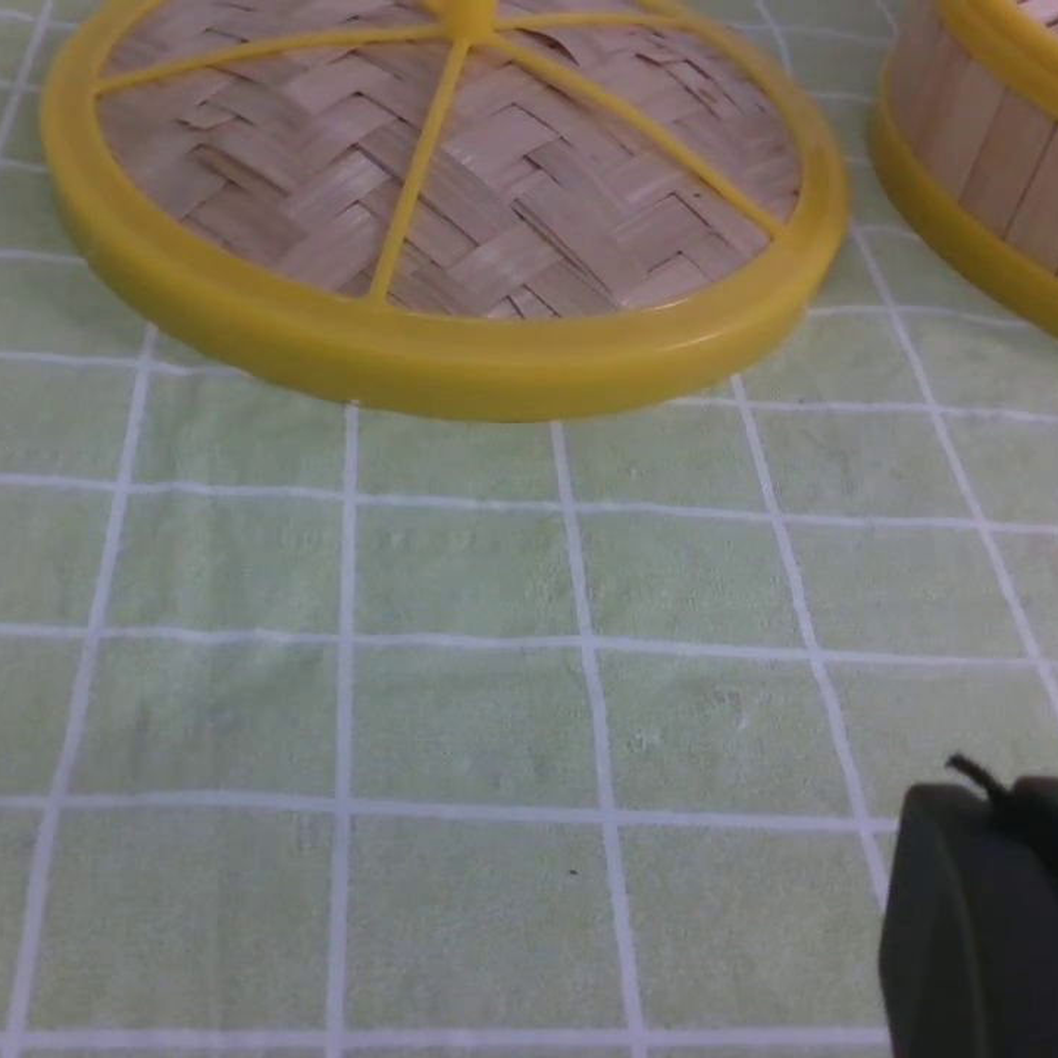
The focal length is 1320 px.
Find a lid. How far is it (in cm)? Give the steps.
Pixel: (598, 174)
Opposite edges: (115, 159), (797, 159)
Apparent size = 797 - 115 = 682 px
Actual size ≈ 18.1 cm
Depth = focal length * actual size / apparent size = 1320 * 18.1 / 682 = 35.0 cm
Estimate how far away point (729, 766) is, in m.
0.25
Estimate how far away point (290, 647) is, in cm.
25.2
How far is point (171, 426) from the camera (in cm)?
28.9
